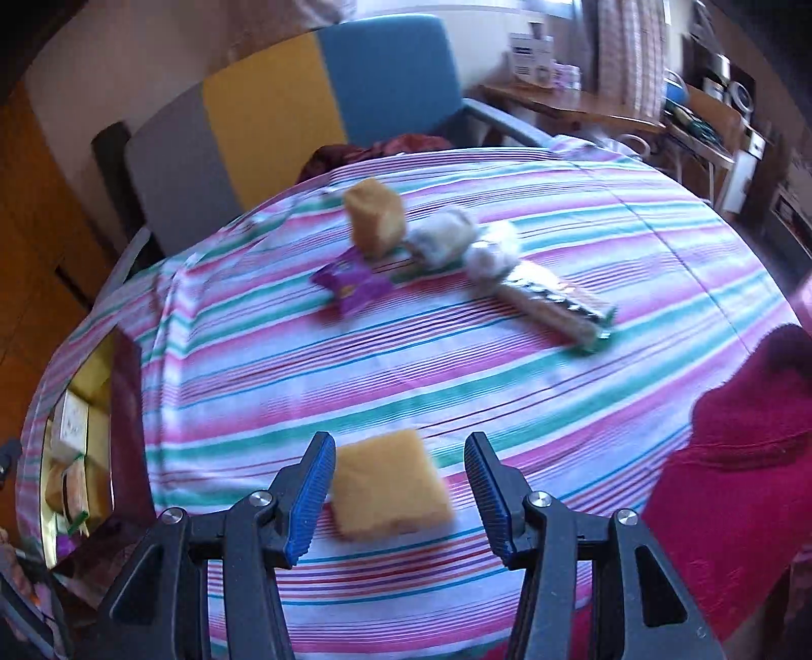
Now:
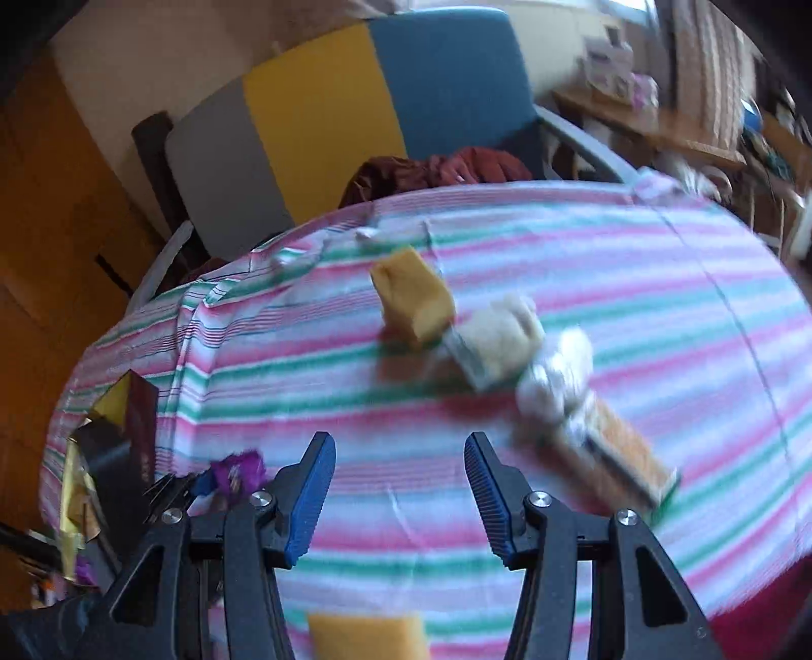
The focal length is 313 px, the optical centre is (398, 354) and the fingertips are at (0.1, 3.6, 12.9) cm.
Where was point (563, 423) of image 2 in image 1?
[506, 274]
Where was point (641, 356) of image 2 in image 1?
[561, 244]
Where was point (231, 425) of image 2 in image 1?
[220, 344]
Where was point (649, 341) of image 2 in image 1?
[567, 236]
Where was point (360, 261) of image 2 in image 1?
[325, 211]
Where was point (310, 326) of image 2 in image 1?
[287, 260]
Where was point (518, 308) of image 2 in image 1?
[459, 211]
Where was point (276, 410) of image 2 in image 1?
[263, 321]
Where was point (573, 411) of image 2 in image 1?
[512, 269]
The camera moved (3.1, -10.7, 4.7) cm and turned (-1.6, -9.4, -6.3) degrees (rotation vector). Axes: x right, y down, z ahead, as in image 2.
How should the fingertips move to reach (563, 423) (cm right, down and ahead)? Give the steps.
In image 1: (506, 274)
Lens distortion: too large to triangulate
Depth by eye ≈ 18.7 cm
Right of the camera ≈ 11.2 cm
Down from the camera ≈ 4.7 cm
From the fingertips = (right, down, depth) − fingertips = (11.2, 4.7, 18.7) − (0.1, 3.6, 12.9) = (11.1, 1.1, 5.8) cm
Between the fingers? no
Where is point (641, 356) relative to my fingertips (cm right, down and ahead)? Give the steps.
In image 1: (561, 244)
Lens distortion: too large to triangulate
Depth by eye ≈ 20.9 cm
Right of the camera ≈ 20.9 cm
Down from the camera ≈ 0.1 cm
From the fingertips = (right, down, depth) − fingertips = (20.9, 0.1, 20.9) − (0.1, 3.6, 12.9) = (20.8, -3.5, 8.0) cm
Between the fingers? no
